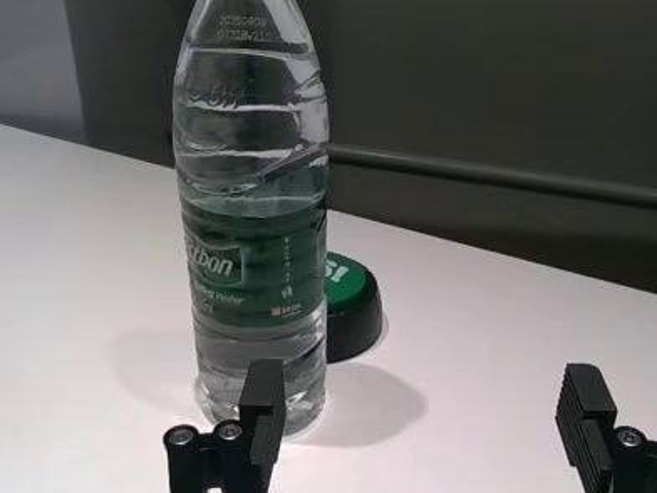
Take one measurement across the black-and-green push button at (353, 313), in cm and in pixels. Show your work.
Physical size ≈ 5.8 cm
Edge pixels: (352, 260), (355, 354)
Size in the image = sqrt((355 - 352)^2 + (354 - 260)^2) = 94 px
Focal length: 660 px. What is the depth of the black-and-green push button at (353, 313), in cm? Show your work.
Depth = focal length * physical size / size in the image = 660 * 5.8 / 94 = 40.7 cm
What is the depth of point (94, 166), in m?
0.628
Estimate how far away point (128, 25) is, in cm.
73.6
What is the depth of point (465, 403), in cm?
36.8
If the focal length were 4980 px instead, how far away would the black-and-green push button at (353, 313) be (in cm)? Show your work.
Depth = focal length * physical size / size in the image = 4980 * 5.8 / 94 = 307.3 cm
